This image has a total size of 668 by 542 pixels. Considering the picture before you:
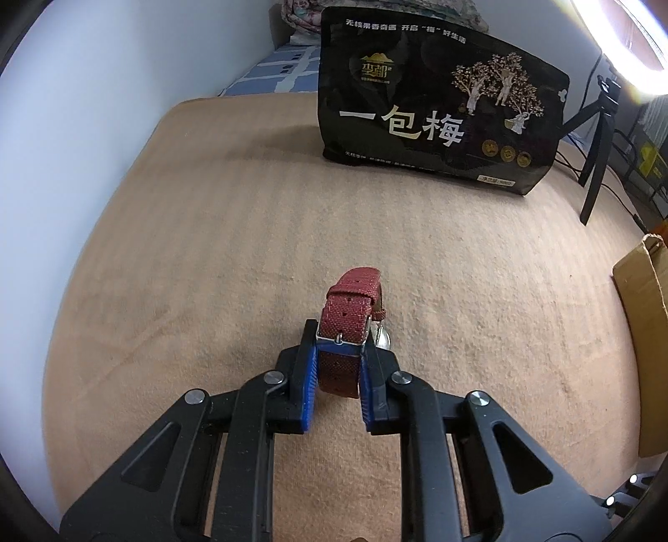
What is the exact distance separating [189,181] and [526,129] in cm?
33.1

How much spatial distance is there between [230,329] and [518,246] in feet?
0.77

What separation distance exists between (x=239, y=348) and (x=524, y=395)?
7.39 inches

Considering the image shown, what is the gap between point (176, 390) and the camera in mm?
122

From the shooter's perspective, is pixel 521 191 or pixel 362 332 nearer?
pixel 362 332

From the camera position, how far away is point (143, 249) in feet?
0.57

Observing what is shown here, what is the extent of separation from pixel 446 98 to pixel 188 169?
25.9 cm

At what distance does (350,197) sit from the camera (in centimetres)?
20.7

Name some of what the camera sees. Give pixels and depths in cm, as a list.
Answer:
- red woven strap [350, 311]: 10.6 cm

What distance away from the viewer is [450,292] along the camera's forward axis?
16.2cm

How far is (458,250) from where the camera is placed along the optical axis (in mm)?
180

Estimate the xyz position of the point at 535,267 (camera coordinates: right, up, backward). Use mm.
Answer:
(173, -4, -172)

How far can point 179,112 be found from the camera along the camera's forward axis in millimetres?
290

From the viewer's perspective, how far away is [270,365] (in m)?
0.14

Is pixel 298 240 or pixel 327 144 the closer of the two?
pixel 298 240

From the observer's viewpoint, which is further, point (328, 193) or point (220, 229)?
point (328, 193)

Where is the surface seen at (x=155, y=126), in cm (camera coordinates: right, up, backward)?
(-26.7, 20.3, -27.3)

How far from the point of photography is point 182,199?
0.676 ft
